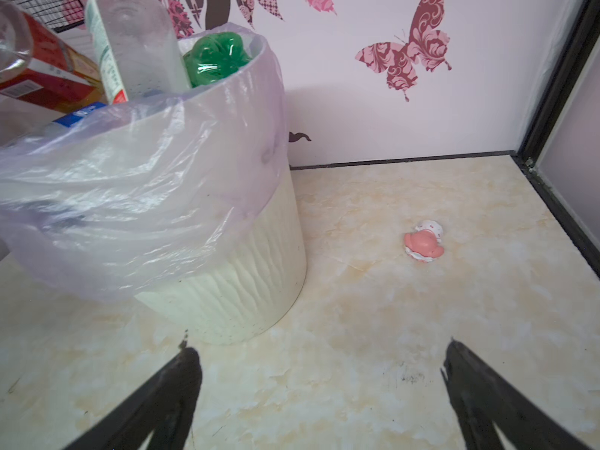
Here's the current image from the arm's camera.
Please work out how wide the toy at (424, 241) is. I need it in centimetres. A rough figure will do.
6
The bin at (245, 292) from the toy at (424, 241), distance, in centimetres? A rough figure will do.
27
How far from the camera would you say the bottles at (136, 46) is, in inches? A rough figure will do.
8
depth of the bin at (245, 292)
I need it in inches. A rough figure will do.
11
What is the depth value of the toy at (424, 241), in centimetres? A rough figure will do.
39
